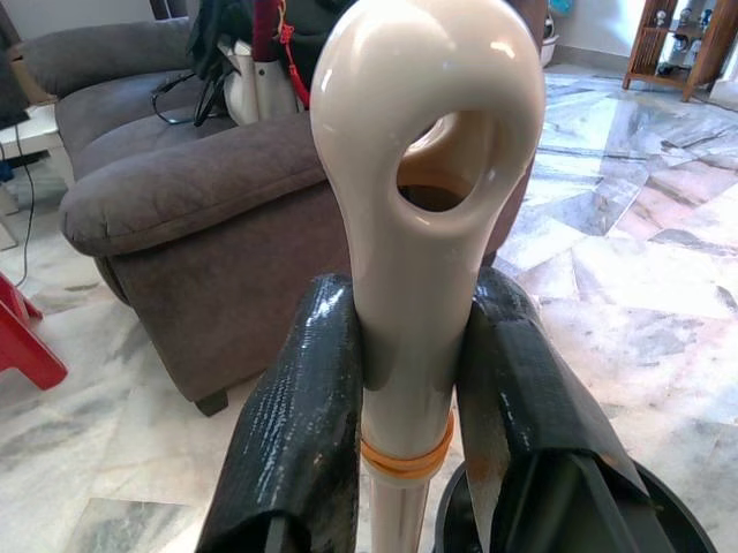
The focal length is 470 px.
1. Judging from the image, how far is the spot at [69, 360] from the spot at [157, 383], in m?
Straight line: 0.262 m.
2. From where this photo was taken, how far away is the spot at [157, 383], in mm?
Close to 1041 mm.
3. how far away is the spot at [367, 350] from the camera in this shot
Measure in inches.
Roughly 3.3 in.
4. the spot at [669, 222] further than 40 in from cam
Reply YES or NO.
YES.
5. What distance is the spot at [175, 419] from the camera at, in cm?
Estimated at 96.0 cm.
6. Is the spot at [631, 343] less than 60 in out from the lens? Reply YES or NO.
YES.
